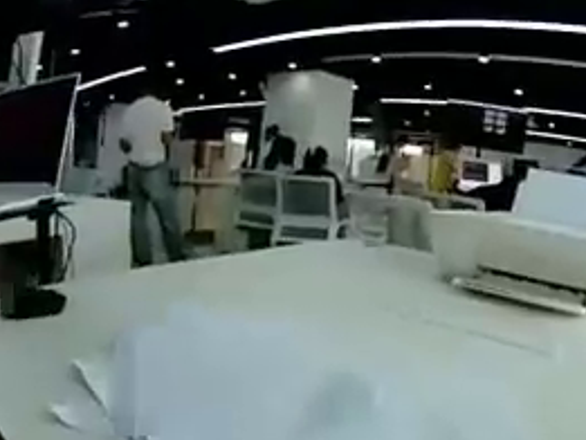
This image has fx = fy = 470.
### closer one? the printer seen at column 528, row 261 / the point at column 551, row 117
the printer seen at column 528, row 261

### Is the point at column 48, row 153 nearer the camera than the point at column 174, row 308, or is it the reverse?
the point at column 174, row 308

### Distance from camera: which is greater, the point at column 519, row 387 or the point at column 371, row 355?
the point at column 371, row 355

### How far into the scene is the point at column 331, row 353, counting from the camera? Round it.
around 0.53 m

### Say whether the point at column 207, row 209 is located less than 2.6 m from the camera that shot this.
no

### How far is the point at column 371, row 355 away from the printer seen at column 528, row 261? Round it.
around 0.51 m

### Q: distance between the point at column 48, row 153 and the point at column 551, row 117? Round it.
around 5.63 m

